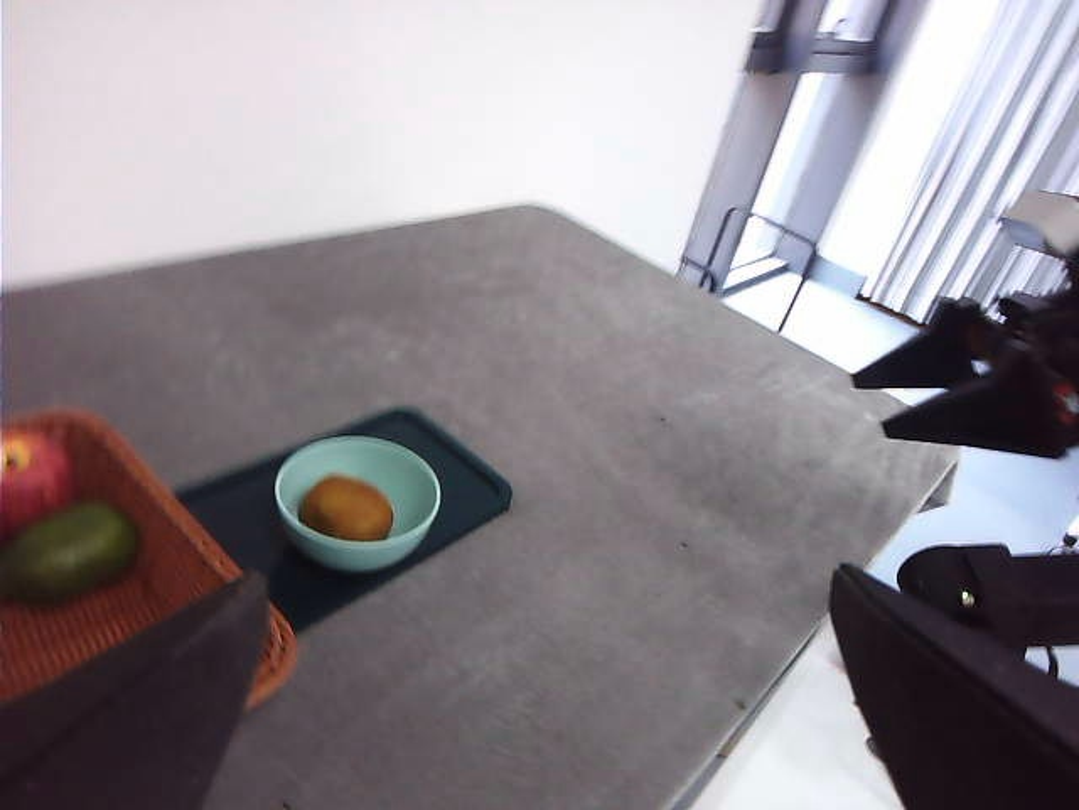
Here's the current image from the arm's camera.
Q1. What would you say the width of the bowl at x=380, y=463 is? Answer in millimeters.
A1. 120 mm

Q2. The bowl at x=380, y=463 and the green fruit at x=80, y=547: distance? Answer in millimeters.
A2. 219 mm

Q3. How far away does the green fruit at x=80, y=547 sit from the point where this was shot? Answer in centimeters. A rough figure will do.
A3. 47 cm

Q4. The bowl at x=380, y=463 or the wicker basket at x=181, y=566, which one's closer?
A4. the wicker basket

